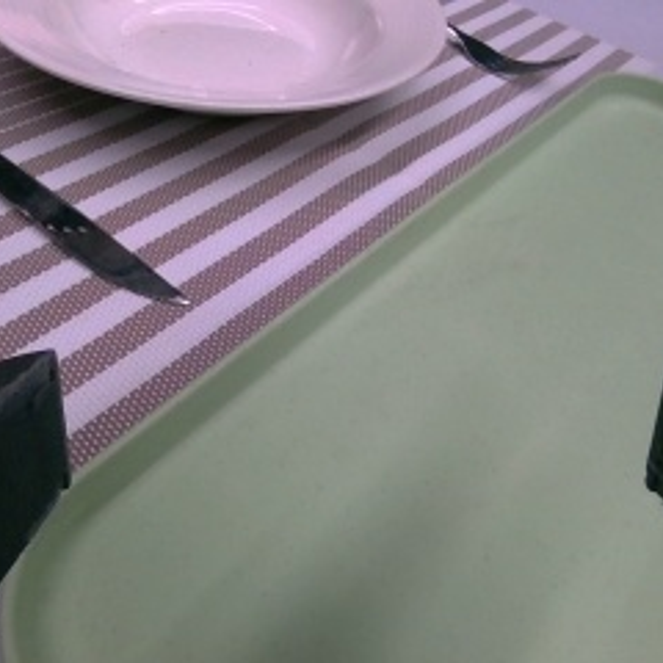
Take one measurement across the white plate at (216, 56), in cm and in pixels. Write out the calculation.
Real span ≈ 16.3 cm
Opposite edges: (20, 56), (435, 56)
Apparent span = 435 - 20 = 415 px
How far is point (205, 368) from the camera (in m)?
0.18
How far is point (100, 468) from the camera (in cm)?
14.4
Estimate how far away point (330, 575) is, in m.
0.14
